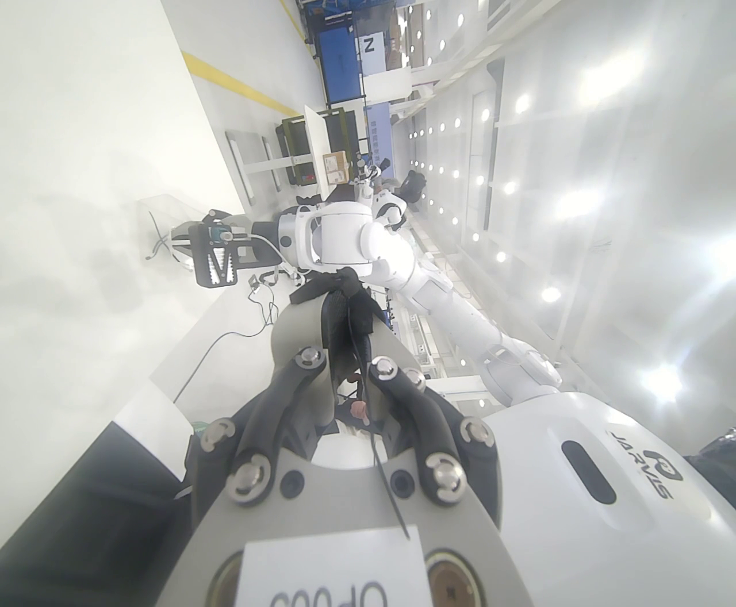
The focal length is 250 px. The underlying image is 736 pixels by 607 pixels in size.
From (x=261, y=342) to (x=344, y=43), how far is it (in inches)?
223.52

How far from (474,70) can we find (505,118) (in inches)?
56.47

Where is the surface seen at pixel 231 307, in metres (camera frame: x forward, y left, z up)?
(1.650, 0.789, -0.039)

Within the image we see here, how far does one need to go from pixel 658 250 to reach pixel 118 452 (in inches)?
175.44

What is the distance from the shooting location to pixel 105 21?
32.3 centimetres

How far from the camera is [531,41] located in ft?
12.266

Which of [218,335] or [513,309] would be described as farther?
[513,309]

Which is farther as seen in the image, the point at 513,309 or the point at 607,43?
the point at 513,309

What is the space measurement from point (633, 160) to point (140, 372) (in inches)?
176.51

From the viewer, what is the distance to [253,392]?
1759 mm

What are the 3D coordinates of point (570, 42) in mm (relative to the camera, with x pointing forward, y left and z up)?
(3227, -2724, 3262)

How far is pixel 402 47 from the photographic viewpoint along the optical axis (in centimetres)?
525.5

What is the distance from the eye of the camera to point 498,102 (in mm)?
4456

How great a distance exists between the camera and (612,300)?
325.5 cm

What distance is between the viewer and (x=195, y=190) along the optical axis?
45.4 cm

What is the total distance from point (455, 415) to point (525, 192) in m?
5.384

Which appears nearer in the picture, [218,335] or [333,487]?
[333,487]

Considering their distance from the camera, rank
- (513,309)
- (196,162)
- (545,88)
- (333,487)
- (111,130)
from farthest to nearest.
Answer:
(513,309) → (545,88) → (196,162) → (111,130) → (333,487)

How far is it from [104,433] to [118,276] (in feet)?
1.508

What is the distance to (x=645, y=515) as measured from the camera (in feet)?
0.868

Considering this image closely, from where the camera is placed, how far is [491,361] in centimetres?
56.1

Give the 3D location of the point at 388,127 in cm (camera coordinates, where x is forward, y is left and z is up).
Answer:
(561.1, -75.5, 381.6)

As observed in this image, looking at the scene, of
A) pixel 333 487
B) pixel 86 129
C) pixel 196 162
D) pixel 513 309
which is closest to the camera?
pixel 333 487
